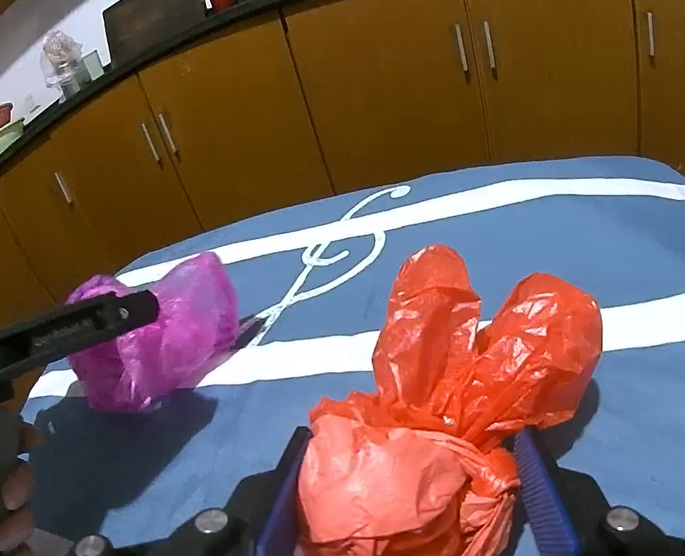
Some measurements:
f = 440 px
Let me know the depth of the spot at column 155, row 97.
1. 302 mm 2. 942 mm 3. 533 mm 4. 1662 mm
2
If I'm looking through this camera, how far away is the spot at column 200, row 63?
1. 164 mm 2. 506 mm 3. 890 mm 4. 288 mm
3
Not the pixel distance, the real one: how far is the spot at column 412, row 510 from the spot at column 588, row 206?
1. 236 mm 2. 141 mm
1
